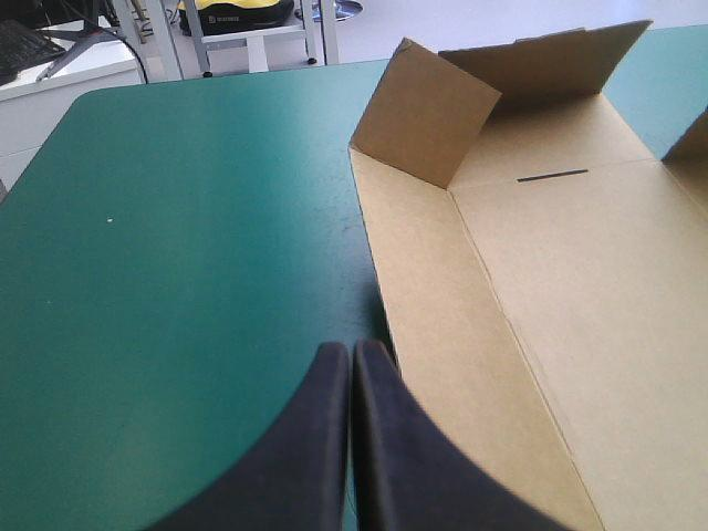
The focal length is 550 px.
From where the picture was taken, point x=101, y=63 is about 149 cm away.
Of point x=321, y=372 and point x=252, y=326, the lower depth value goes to point x=321, y=372.
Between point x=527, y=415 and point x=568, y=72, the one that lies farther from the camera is point x=568, y=72.
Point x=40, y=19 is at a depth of 171 cm.
